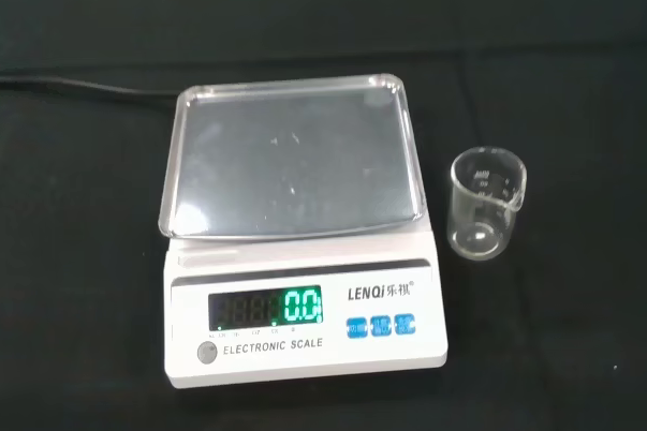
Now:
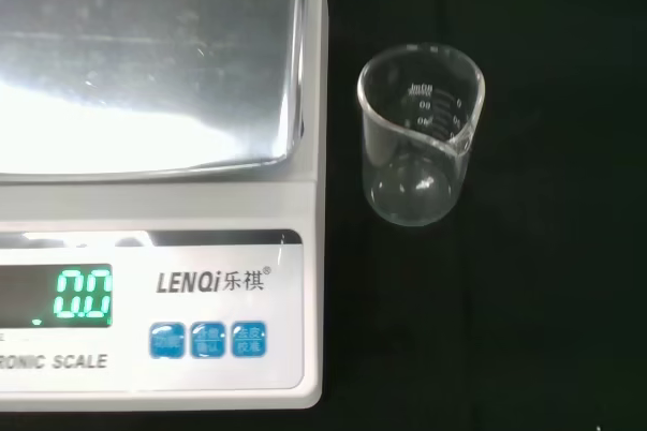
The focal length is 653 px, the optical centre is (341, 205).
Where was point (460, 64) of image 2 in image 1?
[509, 159]
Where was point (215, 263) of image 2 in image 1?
[380, 280]
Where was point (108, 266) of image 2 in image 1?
[317, 286]
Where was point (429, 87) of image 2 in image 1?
[487, 172]
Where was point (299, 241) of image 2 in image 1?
[429, 265]
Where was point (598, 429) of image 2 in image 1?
[613, 368]
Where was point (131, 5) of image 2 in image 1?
[302, 135]
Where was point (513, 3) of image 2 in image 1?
[521, 116]
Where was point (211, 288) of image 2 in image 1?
[380, 296]
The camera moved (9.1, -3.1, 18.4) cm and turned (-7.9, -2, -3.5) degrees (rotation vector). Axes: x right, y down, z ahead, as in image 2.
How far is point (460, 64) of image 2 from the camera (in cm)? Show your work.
Match in image 1: (509, 159)
Lens distortion: small
Without the rotation = (509, 159) rotated by (7.9, 2, 3.5) degrees = (542, 78)
Parallax in x = 542 − 460 = 82 px
Pixels from centre = 542 − 341 = 201 px
Depth = (focal length × move right − pixels from centre × move ahead) ÷ parallax = (653 × 9.1 − 201 × 18.4) ÷ 82 = (5942.3 − 3698.4) ÷ 82 = 2243.9 ÷ 82 = 27.4 cm
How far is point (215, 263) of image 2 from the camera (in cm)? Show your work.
Match in image 1: (380, 280)
Lens distortion: small
Without the rotation = (380, 280) rotated by (7.9, 2, 3.5) degrees = (401, 193)
Parallax in x = 401 − 215 = 186 px
Pixels from centre = 401 − 341 = 60 px
Depth = (focal length × move right − pixels from centre × move ahead) ÷ parallax = (653 × 9.1 − 60 × 18.4) ÷ 186 = (5942.3 − 1104) ÷ 186 = 4838.3 ÷ 186 = 26.0 cm
